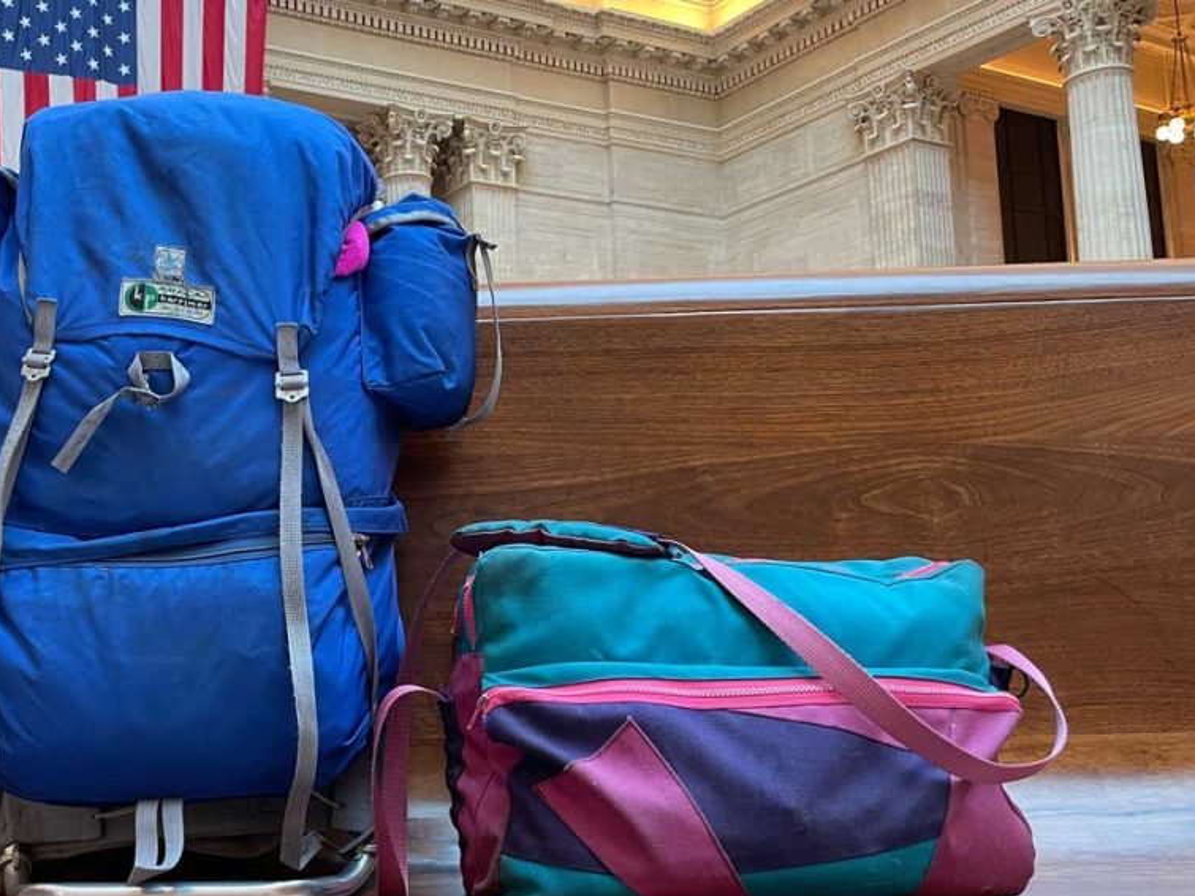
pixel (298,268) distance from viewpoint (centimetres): 185.3
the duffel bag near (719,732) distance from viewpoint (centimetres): 165.7
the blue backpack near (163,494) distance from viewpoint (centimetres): 179.1
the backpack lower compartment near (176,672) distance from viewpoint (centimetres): 173.7
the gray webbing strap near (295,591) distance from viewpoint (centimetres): 175.6
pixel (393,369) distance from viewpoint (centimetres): 189.1
